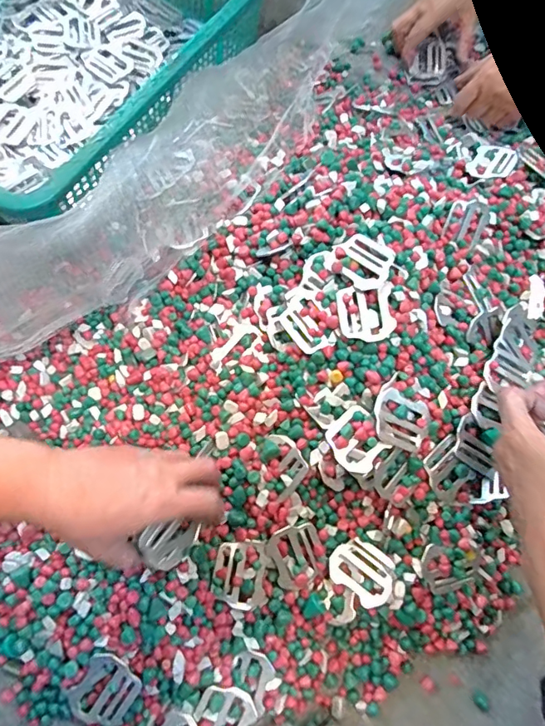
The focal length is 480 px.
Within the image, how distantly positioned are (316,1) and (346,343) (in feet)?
1.80

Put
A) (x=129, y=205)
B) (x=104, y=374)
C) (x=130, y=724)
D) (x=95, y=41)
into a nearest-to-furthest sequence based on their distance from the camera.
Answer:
(x=130, y=724), (x=104, y=374), (x=129, y=205), (x=95, y=41)

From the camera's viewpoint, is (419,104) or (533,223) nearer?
(533,223)

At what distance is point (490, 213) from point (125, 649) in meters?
0.54

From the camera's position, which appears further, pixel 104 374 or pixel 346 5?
pixel 346 5

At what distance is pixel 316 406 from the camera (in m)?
0.44

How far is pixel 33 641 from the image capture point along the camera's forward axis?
1.367ft

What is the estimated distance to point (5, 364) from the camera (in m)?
0.49

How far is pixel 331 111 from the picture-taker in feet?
1.92

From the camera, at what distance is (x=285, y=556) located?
438mm

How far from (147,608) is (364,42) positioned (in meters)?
0.80

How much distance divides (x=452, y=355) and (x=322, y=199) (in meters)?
0.20

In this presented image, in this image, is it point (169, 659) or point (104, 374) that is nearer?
point (169, 659)

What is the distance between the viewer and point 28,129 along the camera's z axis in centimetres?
58.1

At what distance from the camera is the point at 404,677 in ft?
1.41

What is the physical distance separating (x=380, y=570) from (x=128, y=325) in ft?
1.13

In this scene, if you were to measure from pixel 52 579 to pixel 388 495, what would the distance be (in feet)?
0.98

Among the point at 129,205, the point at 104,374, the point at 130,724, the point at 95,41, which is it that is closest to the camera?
the point at 130,724

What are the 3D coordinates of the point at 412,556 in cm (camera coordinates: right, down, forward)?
(12.8, 17.8, 44.1)

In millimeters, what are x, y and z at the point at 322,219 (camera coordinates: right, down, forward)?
(48, -137, 461)

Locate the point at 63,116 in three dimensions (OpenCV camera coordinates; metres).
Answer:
(-0.256, -0.302, 0.590)

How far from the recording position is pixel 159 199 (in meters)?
0.54

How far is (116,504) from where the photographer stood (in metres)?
0.33
